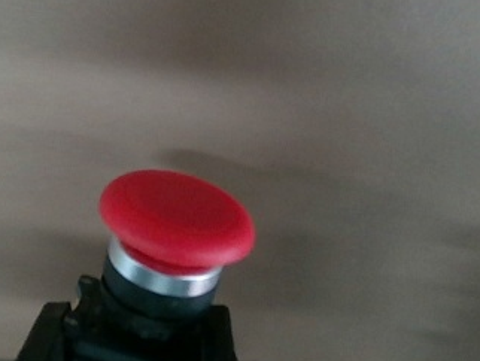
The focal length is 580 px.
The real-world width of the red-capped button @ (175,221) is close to 4 centimetres.
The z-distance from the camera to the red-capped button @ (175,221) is 14 centimetres.
